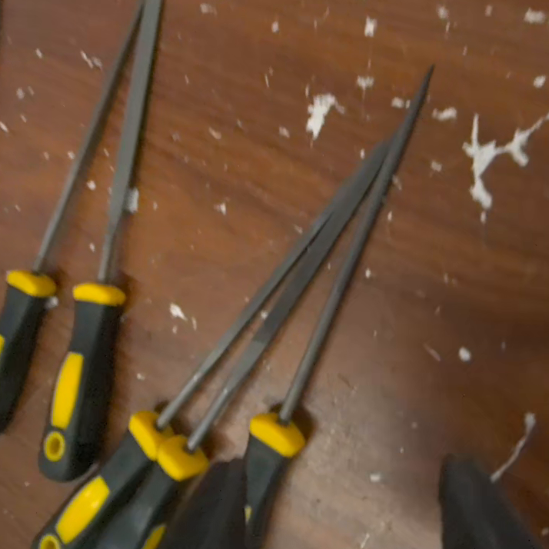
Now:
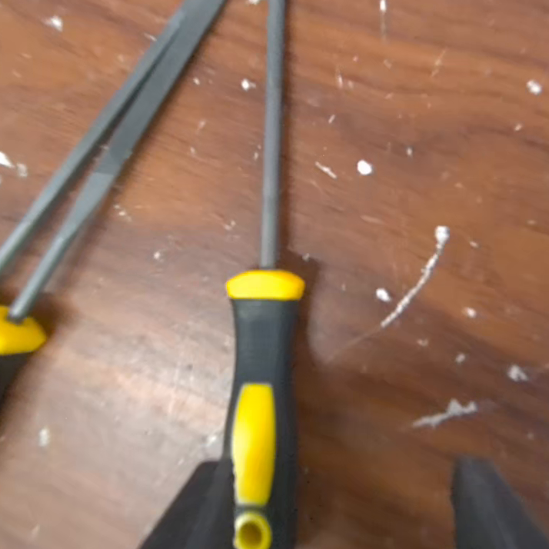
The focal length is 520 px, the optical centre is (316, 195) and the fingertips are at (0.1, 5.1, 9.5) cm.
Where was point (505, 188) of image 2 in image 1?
out of view
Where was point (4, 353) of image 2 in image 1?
[182, 478]
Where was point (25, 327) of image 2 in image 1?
[197, 456]
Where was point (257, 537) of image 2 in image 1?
out of view
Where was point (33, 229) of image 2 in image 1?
[205, 375]
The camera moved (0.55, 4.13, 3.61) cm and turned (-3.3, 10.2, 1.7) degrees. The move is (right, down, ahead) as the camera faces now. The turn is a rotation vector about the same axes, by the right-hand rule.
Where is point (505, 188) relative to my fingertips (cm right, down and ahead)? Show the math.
Same point in image 1: out of view, so can't triangulate
Depth by eye ≈ 12.3 cm
Right of the camera = (x - centre x) * depth / focal length = (505 - 316) * 12.3 / 520 = 4.5 cm
Down from the camera = (y - centre y) * depth / focal length = (188 - 195) * 12.3 / 520 = -0.2 cm
From the fingertips = (right, down, depth) - fingertips = (4.5, -0.2, 12.3) - (0.1, 5.1, 9.5) = (4.4, -5.3, 2.8) cm
Between the fingers? no
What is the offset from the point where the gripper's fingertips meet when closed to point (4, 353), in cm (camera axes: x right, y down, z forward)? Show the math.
Same point in image 1: (182, 478)
Lens distortion: small, but non-square pixels can throw off triangulation
Depth by eye ≈ 12.7 cm
Right of the camera ≈ -7.7 cm
Down from the camera ≈ 3.6 cm
From the fingertips = (right, down, depth) - fingertips = (-7.7, 3.6, 12.7) - (0.1, 5.1, 9.5) = (-7.8, -1.5, 3.2) cm
Between the fingers? no
